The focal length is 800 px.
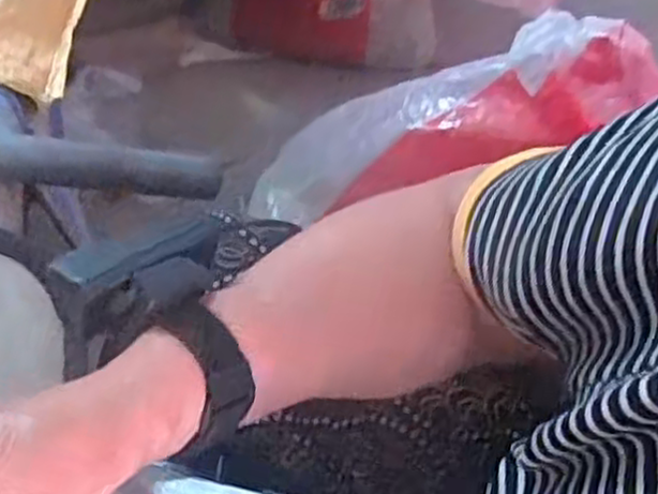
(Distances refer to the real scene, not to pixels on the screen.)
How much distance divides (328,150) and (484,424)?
500 millimetres

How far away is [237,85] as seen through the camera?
1170 millimetres

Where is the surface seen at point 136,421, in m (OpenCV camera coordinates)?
(-0.066, 0.060, 0.267)

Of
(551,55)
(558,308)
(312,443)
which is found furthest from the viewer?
(551,55)

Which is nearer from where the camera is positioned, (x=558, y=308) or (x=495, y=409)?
(x=558, y=308)

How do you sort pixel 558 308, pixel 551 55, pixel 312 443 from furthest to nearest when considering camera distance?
1. pixel 551 55
2. pixel 312 443
3. pixel 558 308

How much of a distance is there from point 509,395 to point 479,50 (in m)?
0.846

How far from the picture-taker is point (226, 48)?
4.018ft

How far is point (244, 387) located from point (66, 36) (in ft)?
0.930

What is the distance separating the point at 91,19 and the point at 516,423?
92.2 cm

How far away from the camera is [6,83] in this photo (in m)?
0.438

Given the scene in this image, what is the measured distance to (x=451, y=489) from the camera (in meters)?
0.419

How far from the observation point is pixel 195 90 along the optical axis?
113.0cm

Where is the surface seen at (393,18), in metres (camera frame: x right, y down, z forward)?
(0.082, -0.309, 1.171)

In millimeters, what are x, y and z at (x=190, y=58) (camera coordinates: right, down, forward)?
(-210, -281, 1223)

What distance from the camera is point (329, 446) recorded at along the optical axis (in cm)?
41.2

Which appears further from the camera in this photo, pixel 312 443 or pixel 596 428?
pixel 312 443

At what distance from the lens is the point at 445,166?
0.798 m

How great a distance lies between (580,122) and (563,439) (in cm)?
50.0

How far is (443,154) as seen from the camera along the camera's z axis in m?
0.792

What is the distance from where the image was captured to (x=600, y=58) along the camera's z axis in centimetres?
71.6

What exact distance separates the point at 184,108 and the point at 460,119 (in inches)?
18.79
